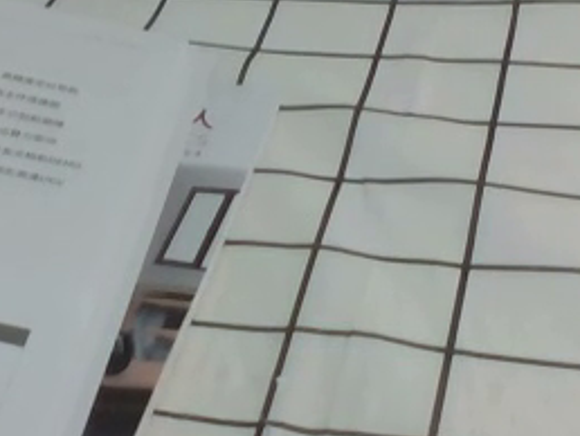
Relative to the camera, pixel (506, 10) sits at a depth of 21.9 inches.
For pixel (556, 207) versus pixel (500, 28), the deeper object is pixel (500, 28).
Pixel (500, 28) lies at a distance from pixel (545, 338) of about 6.8 inches.
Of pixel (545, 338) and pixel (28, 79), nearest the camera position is pixel (545, 338).
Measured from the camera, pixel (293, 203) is 18.5 inches away.
